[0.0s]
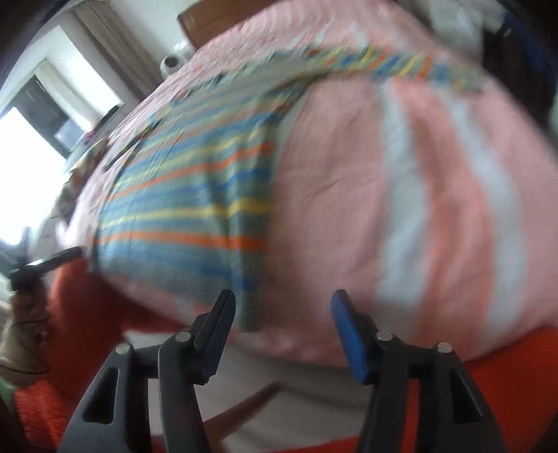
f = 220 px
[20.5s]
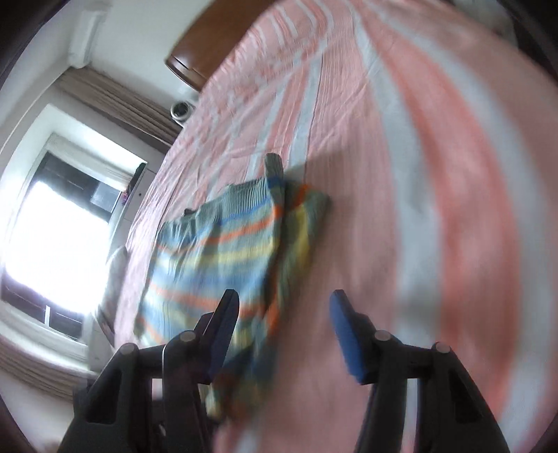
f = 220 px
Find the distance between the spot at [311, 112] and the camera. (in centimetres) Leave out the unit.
24.8
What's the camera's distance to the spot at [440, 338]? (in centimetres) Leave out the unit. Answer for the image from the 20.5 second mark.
8.4
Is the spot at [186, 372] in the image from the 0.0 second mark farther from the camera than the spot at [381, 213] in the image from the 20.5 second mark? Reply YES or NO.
NO.
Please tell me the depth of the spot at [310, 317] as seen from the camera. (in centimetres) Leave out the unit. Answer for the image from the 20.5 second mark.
14.9
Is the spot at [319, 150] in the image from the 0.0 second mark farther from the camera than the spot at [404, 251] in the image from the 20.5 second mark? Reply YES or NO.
YES.
